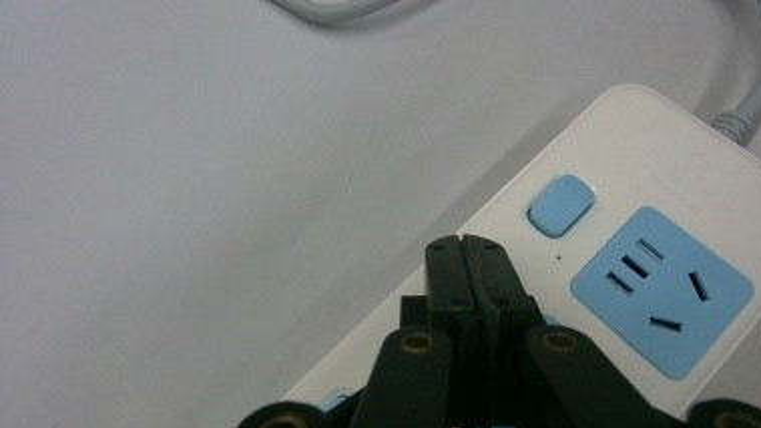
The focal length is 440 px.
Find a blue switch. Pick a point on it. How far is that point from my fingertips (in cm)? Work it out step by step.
Where the fingertips would meet: pixel (462, 270), depth ~ 11.4 cm
Blue switch: pixel (561, 201), depth ~ 12.1 cm
Ahead = object depth - fingertip depth = 12.1 - 11.4 = 0.7 cm
Right of the fingertips ~ 2.8 cm
Down from the fingertips ~ -1.8 cm
Total distance = sqrt(ahead**2 + right**2 + down**2) = sqrt(0.7**2 + 2.8**2 + (-1.8)**2) = 3.4 cm
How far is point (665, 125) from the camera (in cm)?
12.8
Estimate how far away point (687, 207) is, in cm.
11.9
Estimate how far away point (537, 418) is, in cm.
6.3
